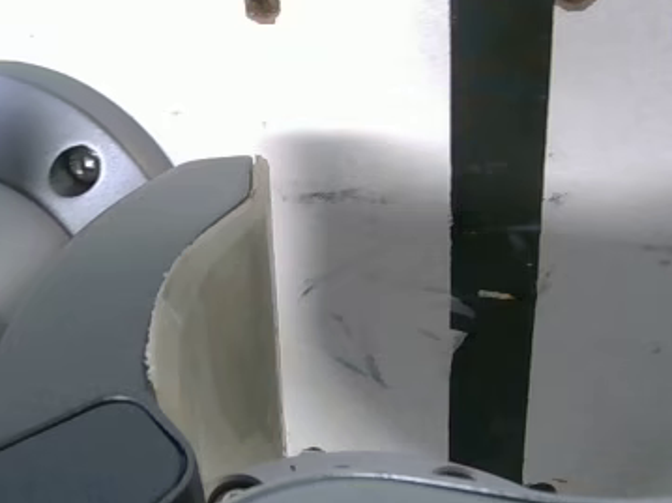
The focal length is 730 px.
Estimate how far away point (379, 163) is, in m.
0.172
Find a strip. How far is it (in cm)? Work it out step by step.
Position in the image: (496, 195)
Edge pixels: (450, 203), (541, 208)
Size in the image = √((541 − 450)² + (208 − 203)²) = 91 px
Actual size ≈ 2.0 cm
Depth = focal length × actual size / size in the image = 730 × 2.0 / 91 = 16.0 cm
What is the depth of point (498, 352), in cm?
18.6
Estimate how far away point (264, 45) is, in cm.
16.8
